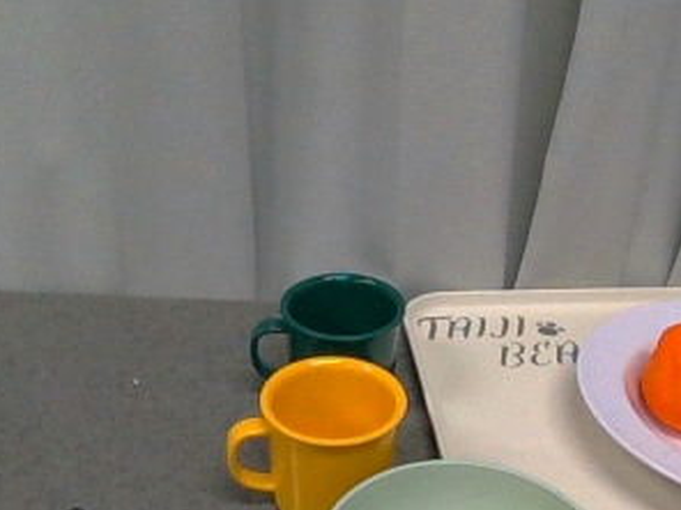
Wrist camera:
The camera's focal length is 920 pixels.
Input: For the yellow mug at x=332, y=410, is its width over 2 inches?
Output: Yes.
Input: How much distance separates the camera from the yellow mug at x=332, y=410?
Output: 511 millimetres from the camera.
